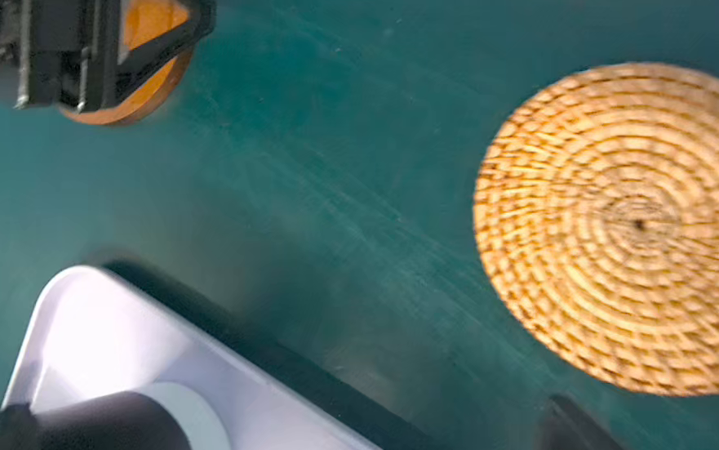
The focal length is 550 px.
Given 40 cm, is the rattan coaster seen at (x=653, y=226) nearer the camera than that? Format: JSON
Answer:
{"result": true}
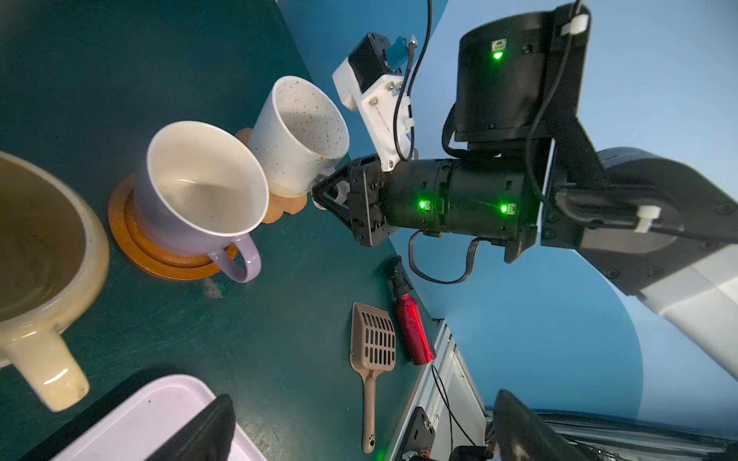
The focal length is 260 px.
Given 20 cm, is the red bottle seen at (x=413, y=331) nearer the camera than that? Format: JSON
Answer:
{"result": false}
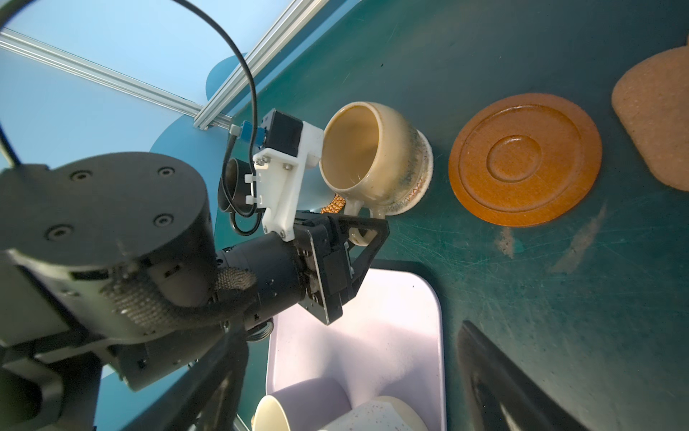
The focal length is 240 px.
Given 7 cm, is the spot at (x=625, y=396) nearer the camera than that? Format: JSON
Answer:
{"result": false}
